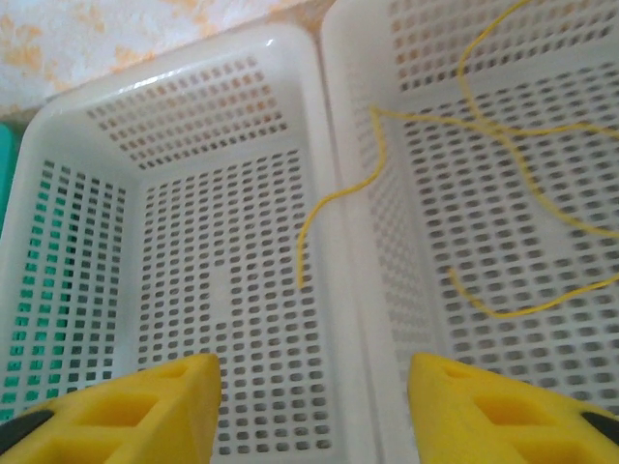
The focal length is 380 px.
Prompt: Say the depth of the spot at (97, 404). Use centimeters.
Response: Roughly 6.8 cm from the viewpoint.

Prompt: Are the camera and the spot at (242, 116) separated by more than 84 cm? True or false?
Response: false

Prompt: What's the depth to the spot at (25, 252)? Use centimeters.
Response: I'd estimate 29.2 cm.

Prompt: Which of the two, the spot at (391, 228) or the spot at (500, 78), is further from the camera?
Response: The farther one is the spot at (500, 78).

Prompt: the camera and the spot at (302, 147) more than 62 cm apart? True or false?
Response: false

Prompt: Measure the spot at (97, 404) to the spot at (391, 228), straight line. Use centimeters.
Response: That's roughly 20.5 cm.

